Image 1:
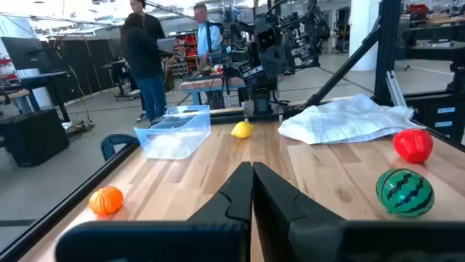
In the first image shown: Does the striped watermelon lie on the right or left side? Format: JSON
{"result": "right"}
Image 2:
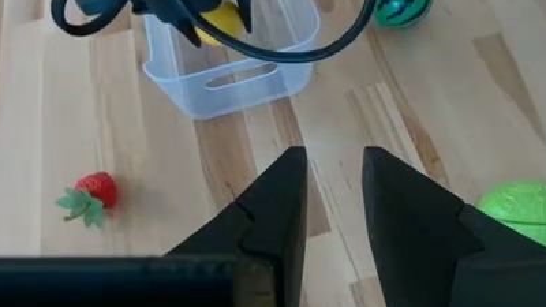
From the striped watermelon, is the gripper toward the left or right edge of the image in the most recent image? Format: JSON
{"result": "left"}
